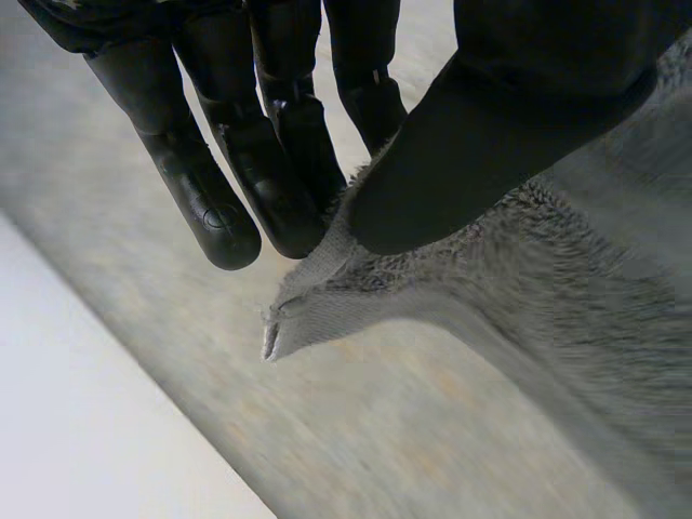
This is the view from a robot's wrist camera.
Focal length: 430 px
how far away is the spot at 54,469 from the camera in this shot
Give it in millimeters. Measured from the camera, the spot at 54,469 is 576 millimeters away.
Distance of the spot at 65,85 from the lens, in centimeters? From the viewpoint of this photo, the spot at 65,85 is 82.6 centimeters away.
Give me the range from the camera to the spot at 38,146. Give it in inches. From the viewpoint of this photo, the spot at 38,146 is 32.0 inches away.
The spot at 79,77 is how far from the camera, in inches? The spot at 79,77 lies at roughly 32.2 inches from the camera.
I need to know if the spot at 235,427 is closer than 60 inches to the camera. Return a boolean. True
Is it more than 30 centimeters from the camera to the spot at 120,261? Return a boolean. True
